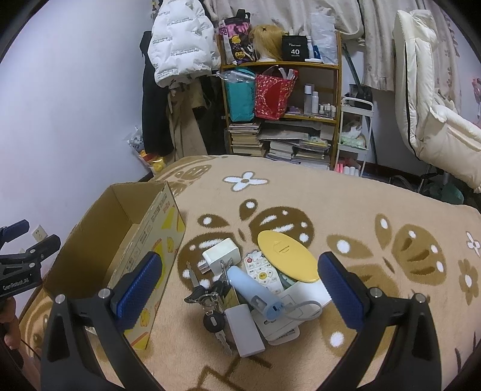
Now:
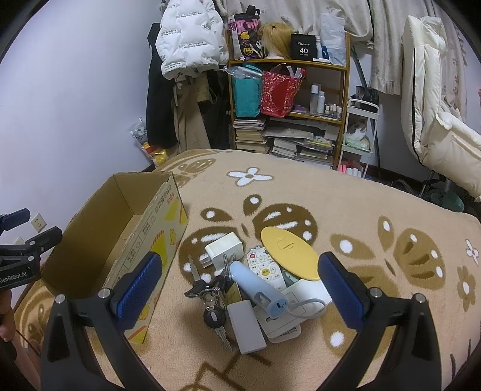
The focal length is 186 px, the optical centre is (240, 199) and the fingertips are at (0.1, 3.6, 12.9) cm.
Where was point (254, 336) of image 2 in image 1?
[252, 339]
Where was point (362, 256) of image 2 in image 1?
[359, 255]
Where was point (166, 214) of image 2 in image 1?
[163, 223]
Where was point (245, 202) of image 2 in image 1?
[241, 207]
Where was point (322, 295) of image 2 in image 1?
[319, 296]
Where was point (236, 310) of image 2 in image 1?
[234, 314]
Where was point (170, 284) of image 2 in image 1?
[170, 291]
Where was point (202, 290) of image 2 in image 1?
[201, 296]
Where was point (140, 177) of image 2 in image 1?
[136, 187]
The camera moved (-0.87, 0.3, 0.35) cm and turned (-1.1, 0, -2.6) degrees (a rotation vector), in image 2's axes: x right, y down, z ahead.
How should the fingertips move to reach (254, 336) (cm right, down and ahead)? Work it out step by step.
Match in image 1: (252, 339)
Lens distortion: too large to triangulate
Depth by eye ≈ 15.8 cm
Right of the camera ≈ 1.5 cm
Down from the camera ≈ 14.6 cm
From the fingertips = (right, down, depth) - fingertips = (1.5, 14.6, 15.8) - (0.1, 3.6, 12.9) = (1.4, 11.0, 2.9) cm
Would closing now pinch that exact spot? no
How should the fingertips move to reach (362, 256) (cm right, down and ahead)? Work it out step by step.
Match in image 1: (359, 255)
Lens distortion: too large to triangulate
Depth by eye ≈ 25.9 cm
Right of the camera ≈ 21.0 cm
Down from the camera ≈ 9.7 cm
From the fingertips = (right, down, depth) - fingertips = (21.0, 9.7, 25.9) - (0.1, 3.6, 12.9) = (20.9, 6.1, 13.0) cm
Would closing now pinch that exact spot? no
